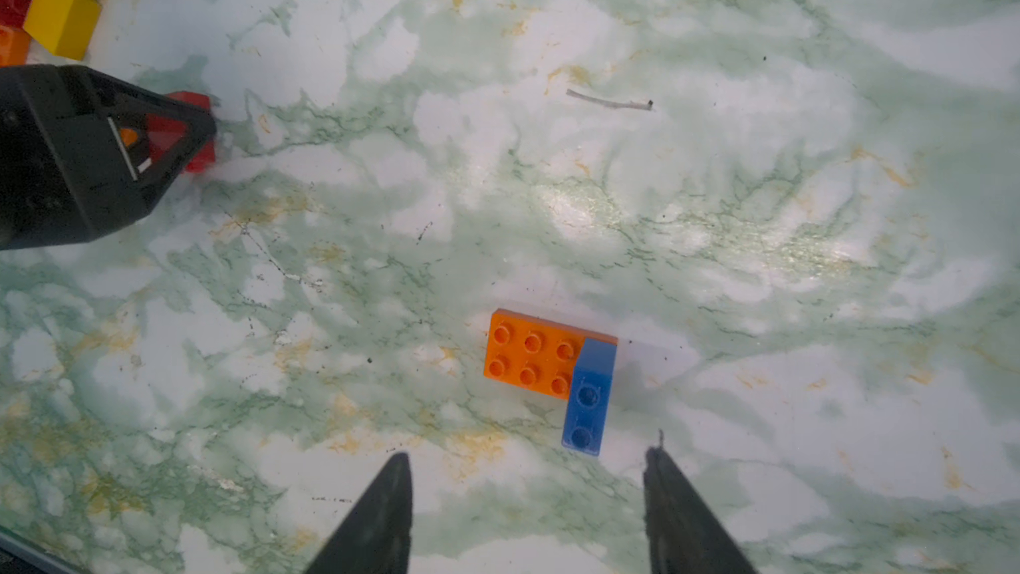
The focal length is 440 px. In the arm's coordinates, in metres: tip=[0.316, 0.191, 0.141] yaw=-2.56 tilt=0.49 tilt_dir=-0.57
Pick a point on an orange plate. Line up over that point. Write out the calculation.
Orange plate: pixel (532, 347)
Going straight down, the gripper lands at: (582, 335)
Gap right in the picture: about -0.024 m
Gap up in the picture: about -0.007 m
Picture right, in the arm's axes = (cos(yaw), sin(yaw)) = (cos(-2.56), sin(-2.56)) = (-0.836, -0.549)
Picture up, in the arm's axes = (-sin(yaw), cos(yaw)) = (0.549, -0.836)
Move = gap right * picture right + gap up * picture up = -0.024 * (-0.836, -0.549) + (-0.007) * (0.549, -0.836) = (0.016, 0.019) m
New position = tip + move = (0.316, 0.191) + (0.016, 0.019) = (0.332, 0.210) m
Distance to move = sqrt(0.016^2 + 0.019^2) = 0.025 m
Lined up before the move (within 0.02 m)? 0.025 >= 0.02, so no
